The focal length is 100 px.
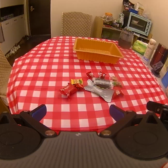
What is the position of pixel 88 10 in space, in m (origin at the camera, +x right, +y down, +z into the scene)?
(0.097, -1.158, 1.213)

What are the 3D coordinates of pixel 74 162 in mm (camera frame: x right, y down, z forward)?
(-4, 39, 36)

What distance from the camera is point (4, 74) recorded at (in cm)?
76.7

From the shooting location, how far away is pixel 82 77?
0.425m

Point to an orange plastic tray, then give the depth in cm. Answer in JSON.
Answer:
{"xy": [97, 56], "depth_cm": 49.3}

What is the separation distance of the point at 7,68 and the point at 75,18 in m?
1.102

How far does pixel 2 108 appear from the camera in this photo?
0.779 meters

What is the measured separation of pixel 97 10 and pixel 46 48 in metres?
1.231

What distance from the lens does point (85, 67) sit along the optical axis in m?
0.476

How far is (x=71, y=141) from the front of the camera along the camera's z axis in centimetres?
5.2

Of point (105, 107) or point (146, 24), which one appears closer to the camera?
point (105, 107)

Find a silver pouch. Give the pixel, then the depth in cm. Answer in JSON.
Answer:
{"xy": [100, 91], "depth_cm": 35.5}

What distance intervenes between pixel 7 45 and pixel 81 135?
2.643 metres

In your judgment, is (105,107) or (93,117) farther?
(105,107)

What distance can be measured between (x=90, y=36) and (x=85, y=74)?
132.8cm

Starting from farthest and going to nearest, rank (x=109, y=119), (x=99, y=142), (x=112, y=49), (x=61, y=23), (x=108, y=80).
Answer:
(x=61, y=23), (x=112, y=49), (x=108, y=80), (x=109, y=119), (x=99, y=142)

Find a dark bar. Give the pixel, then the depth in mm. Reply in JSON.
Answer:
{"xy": [102, 82], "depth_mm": 387}

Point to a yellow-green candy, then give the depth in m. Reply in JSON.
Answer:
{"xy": [76, 81], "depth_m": 0.387}

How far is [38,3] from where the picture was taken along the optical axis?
194.8 cm

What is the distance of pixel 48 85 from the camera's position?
368 mm

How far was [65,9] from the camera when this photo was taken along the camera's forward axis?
1.167 meters
